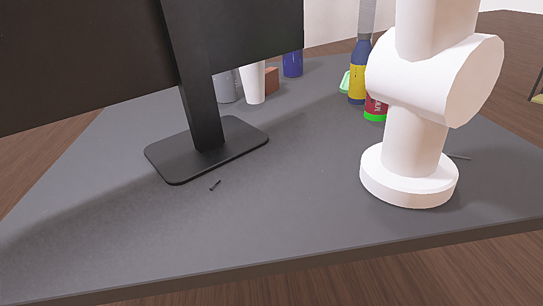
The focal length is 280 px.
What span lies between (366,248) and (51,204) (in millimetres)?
497

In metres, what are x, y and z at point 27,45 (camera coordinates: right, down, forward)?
(-0.303, -0.134, 0.345)

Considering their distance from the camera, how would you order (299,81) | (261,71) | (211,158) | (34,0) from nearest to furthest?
1. (34,0)
2. (211,158)
3. (261,71)
4. (299,81)

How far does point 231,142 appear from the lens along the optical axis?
0.56 metres

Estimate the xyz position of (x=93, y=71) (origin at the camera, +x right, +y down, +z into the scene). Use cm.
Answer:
(-25.6, -11.6, 39.8)

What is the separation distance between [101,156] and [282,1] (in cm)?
48.4

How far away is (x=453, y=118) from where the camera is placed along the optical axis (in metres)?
0.31

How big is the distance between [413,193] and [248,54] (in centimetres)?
38.4

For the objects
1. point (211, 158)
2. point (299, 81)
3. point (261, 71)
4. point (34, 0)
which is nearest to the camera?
point (34, 0)

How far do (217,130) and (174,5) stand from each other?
220 mm

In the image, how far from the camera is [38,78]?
1.192ft

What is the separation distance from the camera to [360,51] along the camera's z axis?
24.37 inches

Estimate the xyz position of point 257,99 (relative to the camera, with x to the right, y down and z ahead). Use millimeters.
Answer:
(-36, -139, 730)

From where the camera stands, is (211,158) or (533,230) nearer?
(533,230)

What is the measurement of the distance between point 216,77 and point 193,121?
25.6 cm

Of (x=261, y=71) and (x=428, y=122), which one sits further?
(x=261, y=71)

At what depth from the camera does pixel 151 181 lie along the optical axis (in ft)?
1.60

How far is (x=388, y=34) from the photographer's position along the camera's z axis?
0.35 meters

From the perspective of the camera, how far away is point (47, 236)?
15.74 inches

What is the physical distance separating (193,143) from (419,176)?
41.4 centimetres

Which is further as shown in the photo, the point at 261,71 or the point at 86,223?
the point at 261,71

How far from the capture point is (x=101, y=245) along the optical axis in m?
0.38

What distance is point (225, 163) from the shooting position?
511mm
